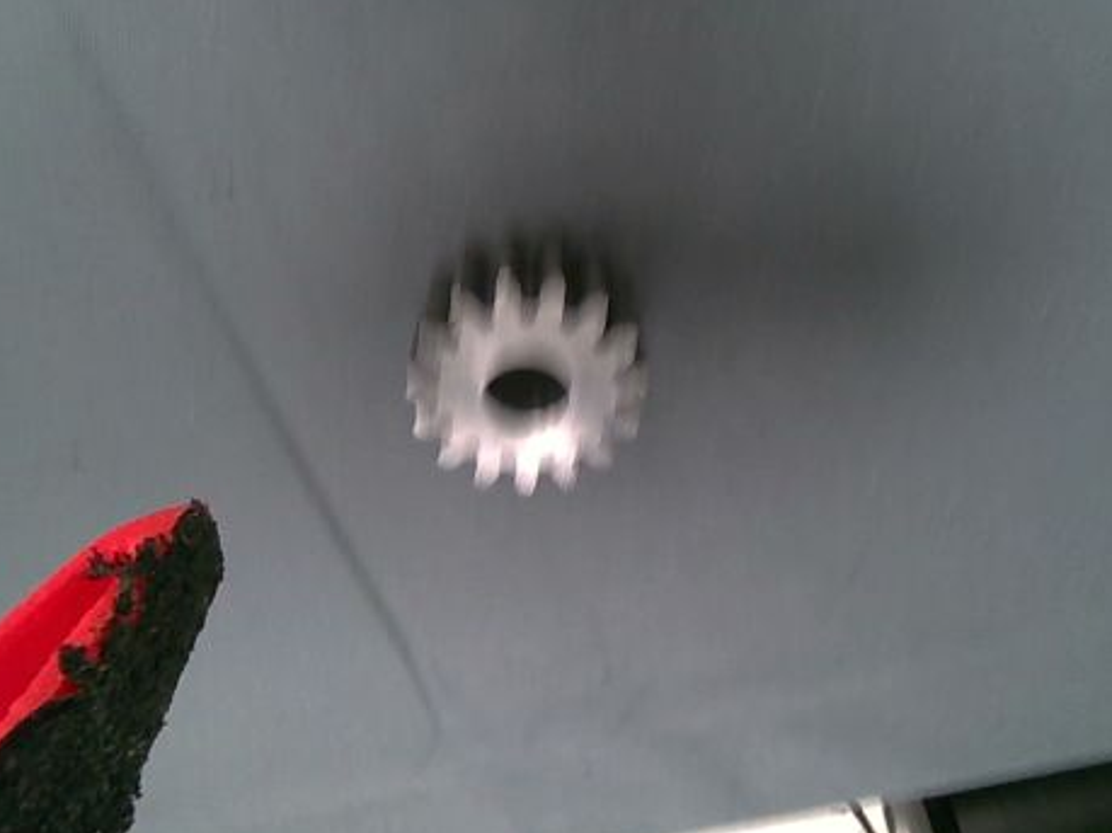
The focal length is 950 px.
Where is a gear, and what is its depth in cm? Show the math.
Location: (524, 371)
Edges: (409, 383), (641, 362)
Size in pixels = sqrt((641 - 409)^2 + (383 - 362)^2) = 233 px
Physical size ≈ 3.9 cm
Depth = focal length * physical size / size in pixels = 950 * 3.9 / 233 = 15.9 cm
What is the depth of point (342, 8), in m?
0.15
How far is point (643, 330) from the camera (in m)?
0.18
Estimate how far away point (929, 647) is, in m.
0.24
